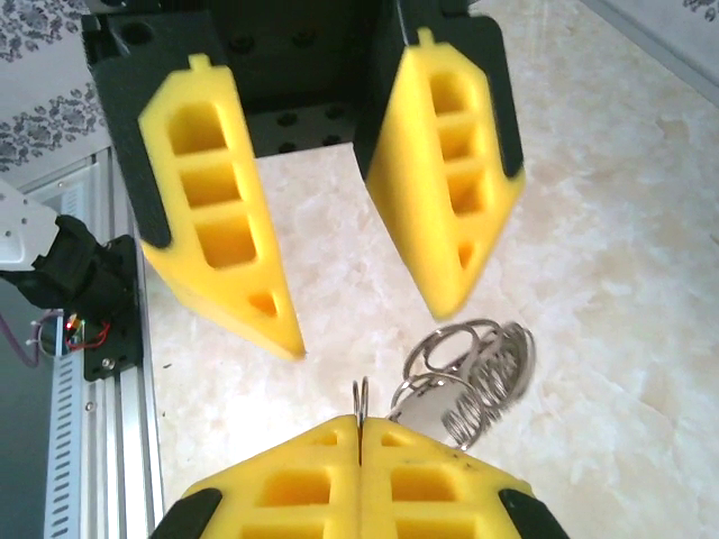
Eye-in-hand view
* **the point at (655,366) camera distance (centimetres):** 38.0
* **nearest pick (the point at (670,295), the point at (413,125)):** point at (413,125)
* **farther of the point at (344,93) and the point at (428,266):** point at (344,93)
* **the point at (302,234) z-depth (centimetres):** 54.2
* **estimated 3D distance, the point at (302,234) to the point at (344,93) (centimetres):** 40.7
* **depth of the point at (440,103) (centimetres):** 11.0
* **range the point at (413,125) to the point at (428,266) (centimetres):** 3.5
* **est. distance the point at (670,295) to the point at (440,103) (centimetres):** 40.3
